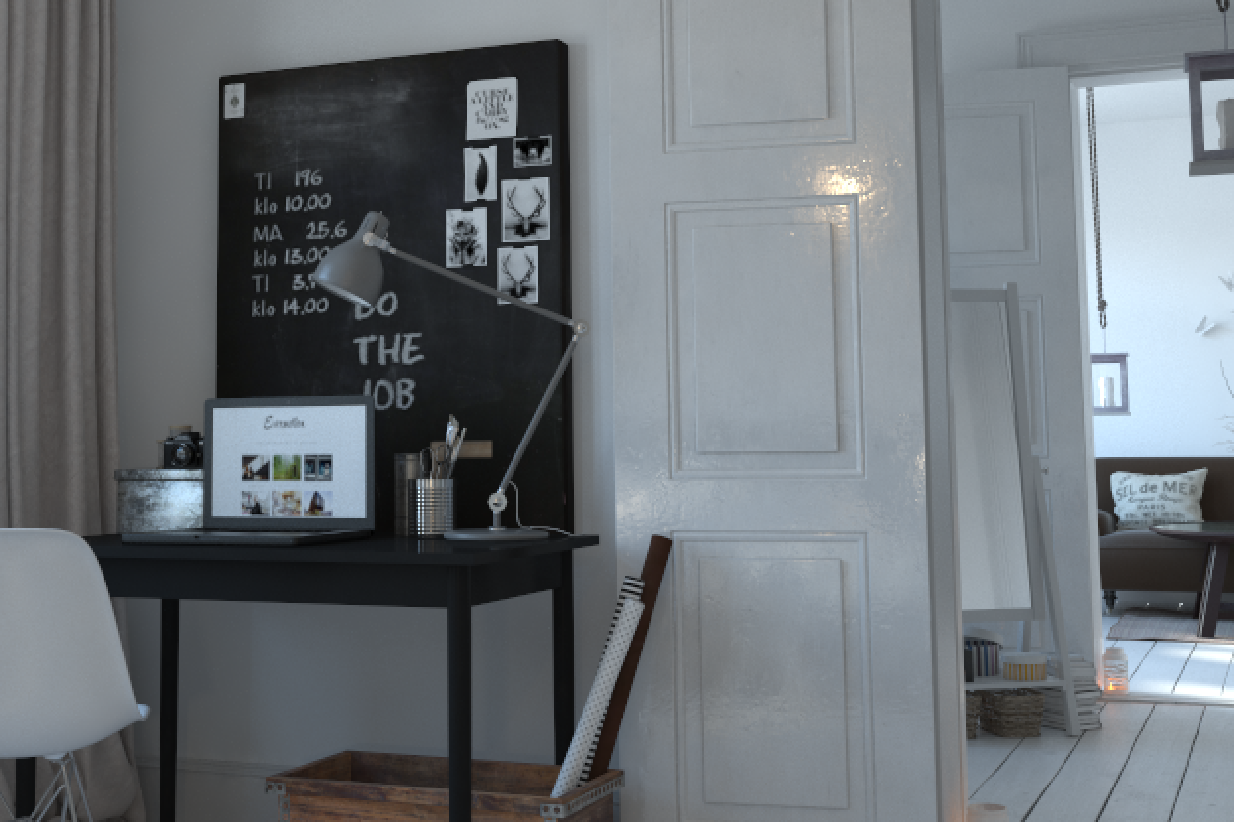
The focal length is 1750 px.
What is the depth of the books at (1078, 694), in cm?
583.4
